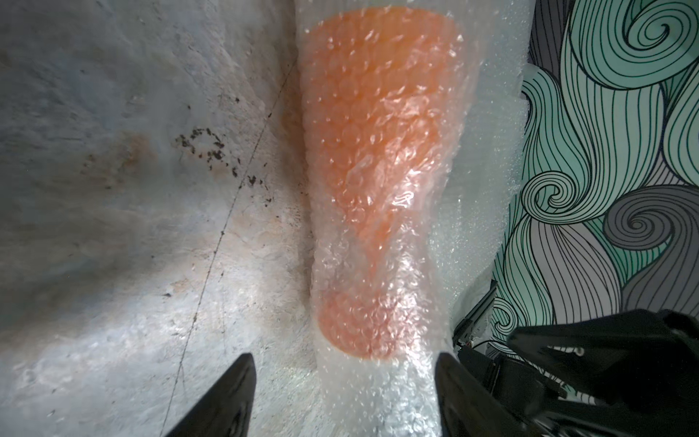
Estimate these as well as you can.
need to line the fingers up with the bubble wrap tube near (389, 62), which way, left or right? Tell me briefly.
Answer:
Right, as far as I can tell.
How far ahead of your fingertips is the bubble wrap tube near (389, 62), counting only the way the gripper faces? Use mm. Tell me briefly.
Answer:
Around 64 mm forward.
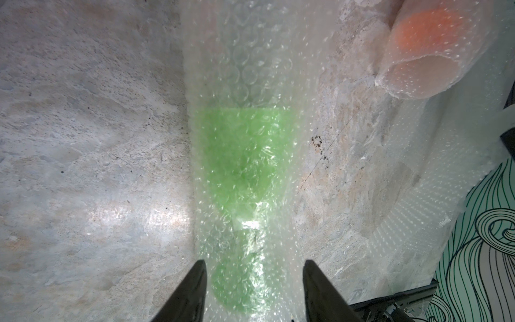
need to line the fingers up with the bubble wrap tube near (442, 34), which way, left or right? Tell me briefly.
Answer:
Right, as far as I can tell.
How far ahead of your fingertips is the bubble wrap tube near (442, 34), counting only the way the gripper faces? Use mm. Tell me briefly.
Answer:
Around 170 mm forward.
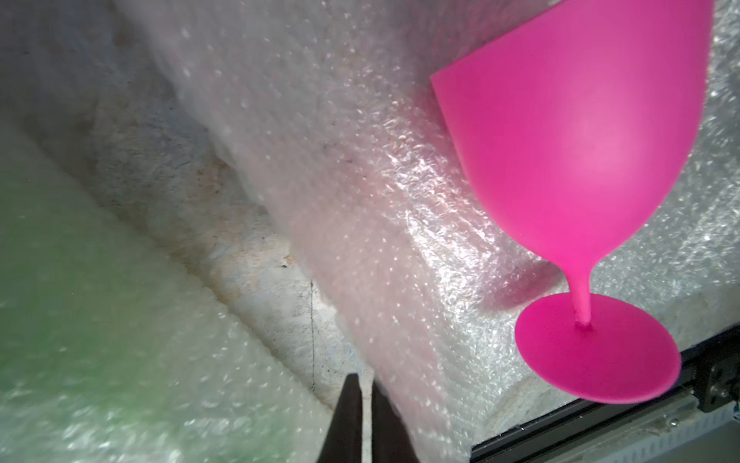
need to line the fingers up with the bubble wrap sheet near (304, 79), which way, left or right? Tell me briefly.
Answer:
Left, as far as I can tell.
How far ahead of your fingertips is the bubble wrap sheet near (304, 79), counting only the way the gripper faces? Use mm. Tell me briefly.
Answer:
Around 80 mm forward.
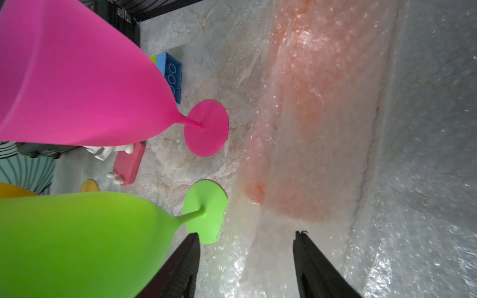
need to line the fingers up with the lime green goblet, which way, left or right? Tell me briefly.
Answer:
Left, as far as I can tell.
